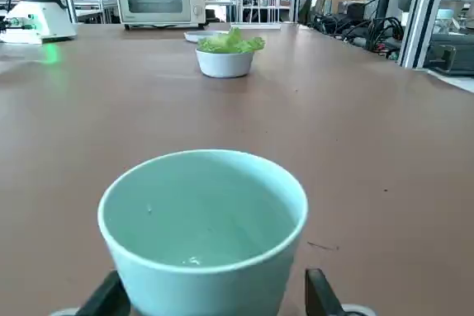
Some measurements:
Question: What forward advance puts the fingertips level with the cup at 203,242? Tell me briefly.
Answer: 0.012 metres from the fingertips.

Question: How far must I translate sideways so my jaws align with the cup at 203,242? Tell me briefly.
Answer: Probably 0.009 metres left.

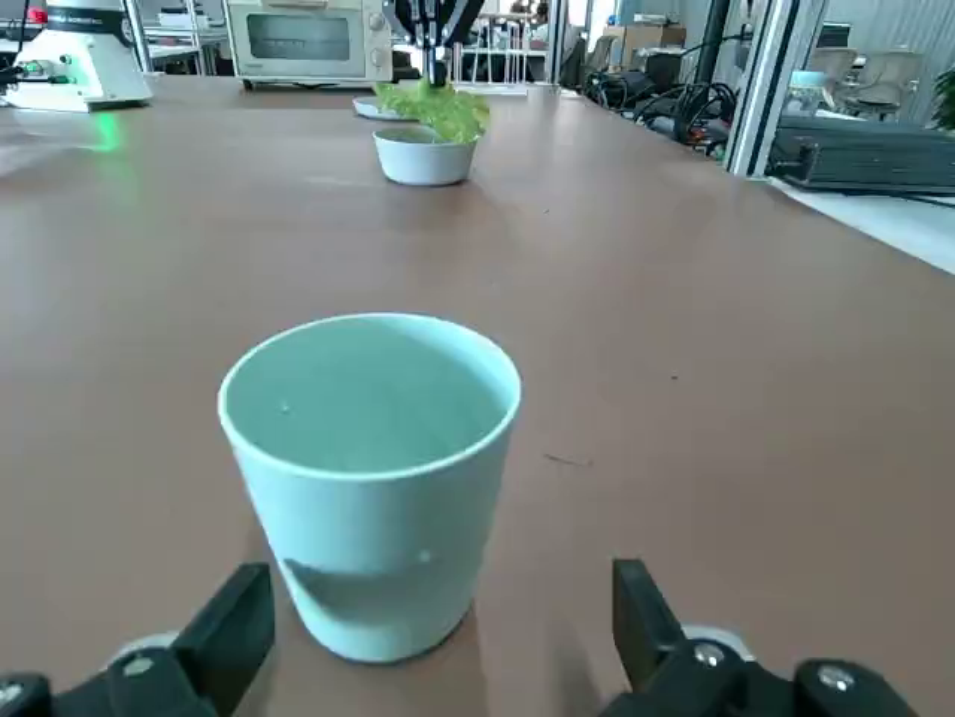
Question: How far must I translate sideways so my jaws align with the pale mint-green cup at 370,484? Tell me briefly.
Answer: Probably 0.014 metres left.

